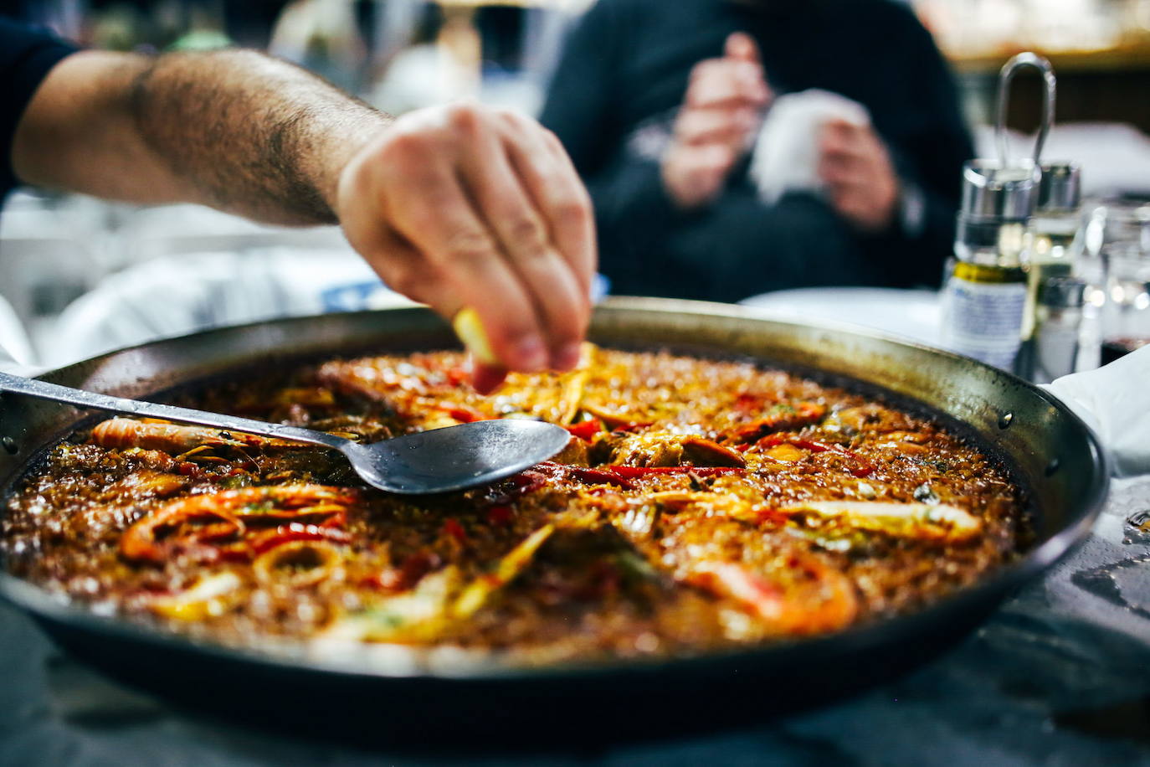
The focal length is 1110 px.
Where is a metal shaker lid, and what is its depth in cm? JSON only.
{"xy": [999, 190], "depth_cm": 74.3}
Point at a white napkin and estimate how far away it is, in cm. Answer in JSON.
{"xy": [797, 141], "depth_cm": 114.8}
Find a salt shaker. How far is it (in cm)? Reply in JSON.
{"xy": [1057, 328], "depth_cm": 76.6}
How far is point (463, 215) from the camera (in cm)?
54.3
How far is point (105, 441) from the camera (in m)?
0.665
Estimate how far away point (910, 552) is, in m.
0.548
